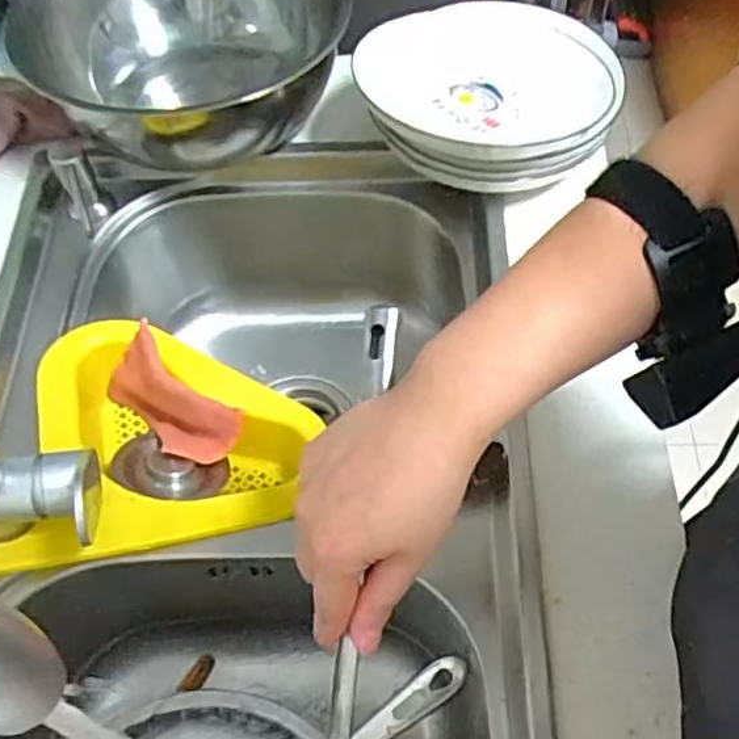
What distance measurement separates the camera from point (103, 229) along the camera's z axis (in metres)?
0.640

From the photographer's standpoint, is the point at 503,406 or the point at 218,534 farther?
the point at 218,534

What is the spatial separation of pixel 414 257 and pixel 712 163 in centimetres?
40.1

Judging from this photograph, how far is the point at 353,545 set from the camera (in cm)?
31.9

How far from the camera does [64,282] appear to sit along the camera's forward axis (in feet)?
2.099

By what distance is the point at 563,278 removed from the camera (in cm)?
31.9

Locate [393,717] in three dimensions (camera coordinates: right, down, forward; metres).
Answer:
(0.016, 0.236, 0.495)

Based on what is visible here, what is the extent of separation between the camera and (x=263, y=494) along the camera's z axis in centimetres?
52.3

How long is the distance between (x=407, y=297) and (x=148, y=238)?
9.14 inches

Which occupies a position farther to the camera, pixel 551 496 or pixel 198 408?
pixel 198 408

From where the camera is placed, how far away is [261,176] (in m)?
0.681

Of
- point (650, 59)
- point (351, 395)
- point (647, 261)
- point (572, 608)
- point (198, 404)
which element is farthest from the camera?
point (650, 59)

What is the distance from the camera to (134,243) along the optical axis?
0.648 m

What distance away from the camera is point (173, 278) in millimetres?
715

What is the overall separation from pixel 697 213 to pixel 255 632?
47.5 centimetres

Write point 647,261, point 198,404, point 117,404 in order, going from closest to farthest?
point 647,261
point 198,404
point 117,404

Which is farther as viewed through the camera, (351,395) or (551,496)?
(351,395)

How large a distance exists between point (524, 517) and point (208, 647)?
29.9 cm

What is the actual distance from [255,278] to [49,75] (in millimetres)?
236

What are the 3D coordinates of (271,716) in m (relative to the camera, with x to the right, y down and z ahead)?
(-0.071, 0.250, 0.529)

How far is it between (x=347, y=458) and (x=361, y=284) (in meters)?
0.437

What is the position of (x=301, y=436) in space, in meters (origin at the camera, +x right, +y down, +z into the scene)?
(-0.052, 0.052, 0.576)

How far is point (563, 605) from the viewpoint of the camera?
0.454 m
